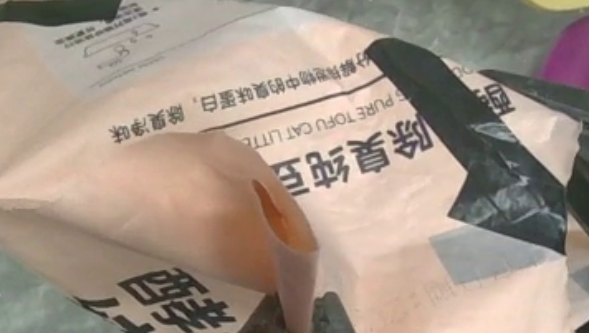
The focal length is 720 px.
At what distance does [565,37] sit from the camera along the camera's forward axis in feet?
1.739

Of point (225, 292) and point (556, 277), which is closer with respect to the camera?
point (225, 292)

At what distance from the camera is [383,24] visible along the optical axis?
471 millimetres

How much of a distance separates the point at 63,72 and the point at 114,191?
50 millimetres

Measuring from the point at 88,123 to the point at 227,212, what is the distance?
0.040 meters

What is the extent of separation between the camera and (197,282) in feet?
0.543

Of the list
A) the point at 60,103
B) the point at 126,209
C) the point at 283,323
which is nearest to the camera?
the point at 283,323

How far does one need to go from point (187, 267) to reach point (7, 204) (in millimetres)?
43

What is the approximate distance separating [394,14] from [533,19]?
5.60 inches

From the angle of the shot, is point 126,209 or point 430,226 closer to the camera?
point 126,209

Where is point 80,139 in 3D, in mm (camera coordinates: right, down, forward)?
(-49, -6, 167)

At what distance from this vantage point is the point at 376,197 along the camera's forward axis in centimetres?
19.1

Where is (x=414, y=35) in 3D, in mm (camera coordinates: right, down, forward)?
(82, -88, 486)

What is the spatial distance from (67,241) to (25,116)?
3.4 centimetres

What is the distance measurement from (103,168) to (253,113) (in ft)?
0.142

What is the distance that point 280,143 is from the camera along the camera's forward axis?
18.7 cm

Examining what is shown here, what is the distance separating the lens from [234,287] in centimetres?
16.8

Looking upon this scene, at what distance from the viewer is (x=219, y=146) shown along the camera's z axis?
167 millimetres

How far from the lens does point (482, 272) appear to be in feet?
0.636

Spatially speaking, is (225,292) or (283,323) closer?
(283,323)

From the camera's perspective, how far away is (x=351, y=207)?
0.187 metres

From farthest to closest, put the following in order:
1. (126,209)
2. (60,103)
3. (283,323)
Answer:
(60,103), (126,209), (283,323)

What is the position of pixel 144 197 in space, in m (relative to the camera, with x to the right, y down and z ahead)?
(-0.033, 0.007, 0.162)
